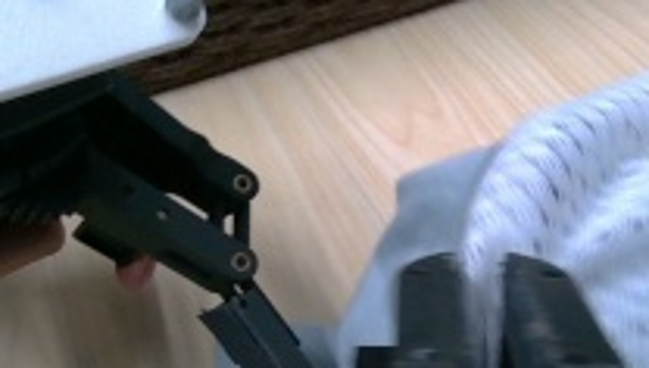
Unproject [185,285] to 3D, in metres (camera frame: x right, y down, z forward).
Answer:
(-0.051, 0.039, 0.262)

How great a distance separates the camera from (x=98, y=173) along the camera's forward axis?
0.565 ft

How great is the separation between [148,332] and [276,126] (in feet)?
0.376

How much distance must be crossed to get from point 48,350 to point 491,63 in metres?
0.228

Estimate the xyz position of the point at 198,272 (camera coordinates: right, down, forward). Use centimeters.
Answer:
(-3.3, 2.4, 18.5)

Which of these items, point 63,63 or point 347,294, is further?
point 347,294

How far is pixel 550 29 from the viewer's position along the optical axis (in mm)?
340

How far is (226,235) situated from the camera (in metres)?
0.184

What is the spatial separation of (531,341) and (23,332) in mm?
232

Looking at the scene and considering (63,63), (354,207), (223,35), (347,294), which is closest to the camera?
(63,63)

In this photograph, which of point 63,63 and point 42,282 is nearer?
point 63,63

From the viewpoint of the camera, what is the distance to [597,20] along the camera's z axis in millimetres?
339

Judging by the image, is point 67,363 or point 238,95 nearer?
point 67,363

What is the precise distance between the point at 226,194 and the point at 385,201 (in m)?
0.099

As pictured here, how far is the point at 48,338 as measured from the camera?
25.6 cm

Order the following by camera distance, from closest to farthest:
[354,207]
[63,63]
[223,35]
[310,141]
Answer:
[63,63], [354,207], [310,141], [223,35]

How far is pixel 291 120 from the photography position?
322 millimetres

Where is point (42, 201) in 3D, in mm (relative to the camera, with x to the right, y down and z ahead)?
(-64, 5, 167)

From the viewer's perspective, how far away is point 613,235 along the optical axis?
147 mm

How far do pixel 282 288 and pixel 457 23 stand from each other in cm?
18.2

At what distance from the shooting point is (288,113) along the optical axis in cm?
32.6

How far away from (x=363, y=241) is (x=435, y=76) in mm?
106

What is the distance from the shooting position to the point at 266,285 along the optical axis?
0.255m
